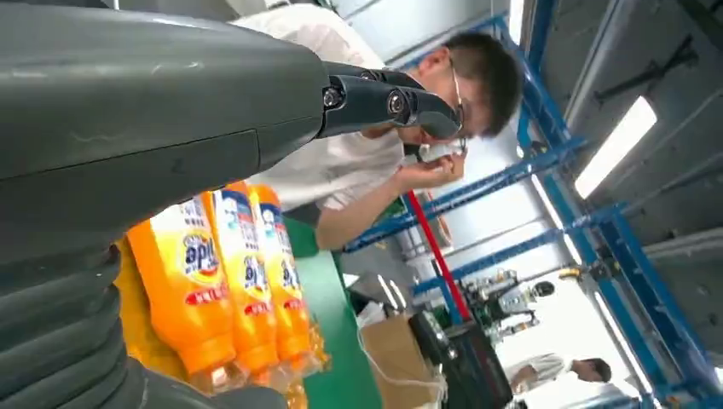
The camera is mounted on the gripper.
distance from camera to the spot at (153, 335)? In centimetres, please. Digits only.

38.4

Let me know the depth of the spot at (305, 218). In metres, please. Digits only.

0.916

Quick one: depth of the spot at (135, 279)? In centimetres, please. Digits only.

39.0

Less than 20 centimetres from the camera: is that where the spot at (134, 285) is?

No

